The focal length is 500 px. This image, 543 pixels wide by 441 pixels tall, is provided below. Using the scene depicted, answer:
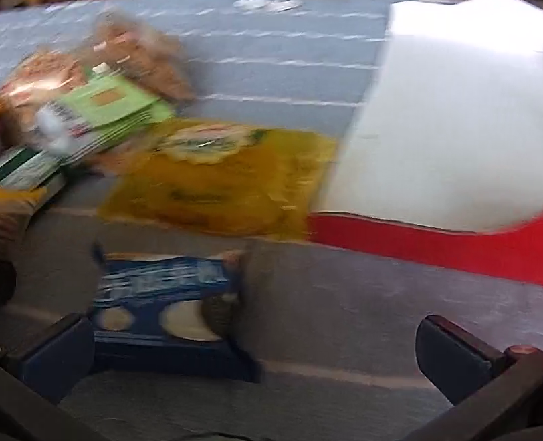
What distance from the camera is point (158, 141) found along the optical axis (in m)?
0.216

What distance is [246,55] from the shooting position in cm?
37.1

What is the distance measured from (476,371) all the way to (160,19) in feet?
1.496

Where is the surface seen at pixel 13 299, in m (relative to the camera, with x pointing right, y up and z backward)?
(-0.109, -0.034, -0.191)

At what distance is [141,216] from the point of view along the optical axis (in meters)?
0.227

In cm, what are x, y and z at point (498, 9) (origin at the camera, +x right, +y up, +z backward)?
(19.9, 18.3, -37.9)

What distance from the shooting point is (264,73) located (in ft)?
1.128

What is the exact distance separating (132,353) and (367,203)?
126 mm

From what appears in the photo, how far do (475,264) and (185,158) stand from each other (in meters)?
0.126

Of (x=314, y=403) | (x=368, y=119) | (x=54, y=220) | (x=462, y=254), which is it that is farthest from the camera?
(x=368, y=119)

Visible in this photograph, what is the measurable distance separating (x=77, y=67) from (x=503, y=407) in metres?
0.298

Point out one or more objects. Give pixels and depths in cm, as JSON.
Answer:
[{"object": "open cardboard box", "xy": [507, 244], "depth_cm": 17.5}, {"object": "blue quilted bench", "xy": [353, 358], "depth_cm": 16.8}, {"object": "blue cookie packet", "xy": [169, 311], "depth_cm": 16.1}]

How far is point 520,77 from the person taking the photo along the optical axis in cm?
33.2

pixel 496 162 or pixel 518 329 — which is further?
pixel 496 162

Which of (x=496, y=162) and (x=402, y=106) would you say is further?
(x=402, y=106)

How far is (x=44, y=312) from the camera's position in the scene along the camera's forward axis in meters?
0.186

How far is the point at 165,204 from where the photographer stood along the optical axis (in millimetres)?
216

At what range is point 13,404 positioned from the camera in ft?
0.220
